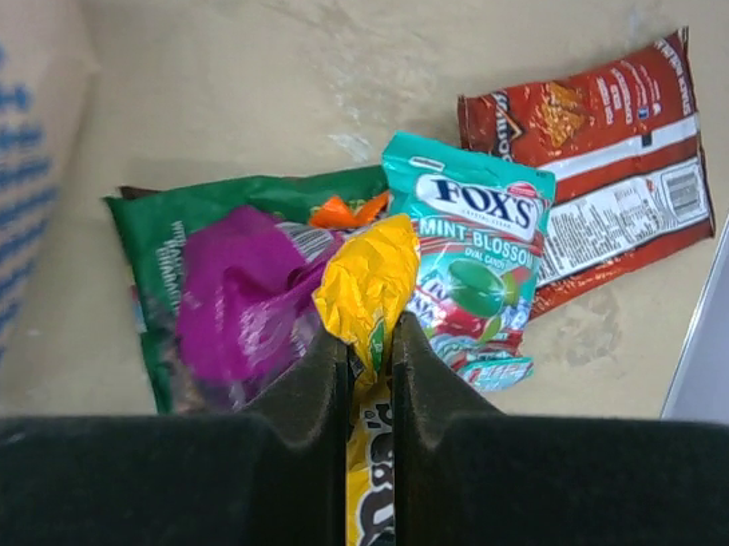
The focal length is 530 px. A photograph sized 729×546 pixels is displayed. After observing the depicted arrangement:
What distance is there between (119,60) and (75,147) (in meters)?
0.064

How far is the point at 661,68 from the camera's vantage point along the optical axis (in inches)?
15.63

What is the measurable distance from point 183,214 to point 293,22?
0.156 meters

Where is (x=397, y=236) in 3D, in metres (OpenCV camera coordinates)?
(0.009, -0.010, 0.149)

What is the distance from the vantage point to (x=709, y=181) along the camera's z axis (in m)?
0.454

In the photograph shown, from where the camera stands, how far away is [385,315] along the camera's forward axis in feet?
0.418

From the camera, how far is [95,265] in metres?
0.363

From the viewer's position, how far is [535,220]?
347 mm

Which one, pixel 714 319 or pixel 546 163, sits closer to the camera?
pixel 546 163

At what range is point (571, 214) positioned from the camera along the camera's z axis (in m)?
0.406

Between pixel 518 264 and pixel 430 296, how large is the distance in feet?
0.238

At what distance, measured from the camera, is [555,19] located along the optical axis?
39.9cm

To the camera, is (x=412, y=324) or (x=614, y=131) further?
(x=614, y=131)

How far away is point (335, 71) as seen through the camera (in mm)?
373

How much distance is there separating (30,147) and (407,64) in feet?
0.820

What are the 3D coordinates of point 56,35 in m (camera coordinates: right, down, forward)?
(-0.157, -0.121, 0.267)

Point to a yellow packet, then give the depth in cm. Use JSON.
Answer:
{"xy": [371, 279], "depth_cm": 13.1}

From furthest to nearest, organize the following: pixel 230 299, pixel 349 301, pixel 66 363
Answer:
pixel 66 363
pixel 230 299
pixel 349 301
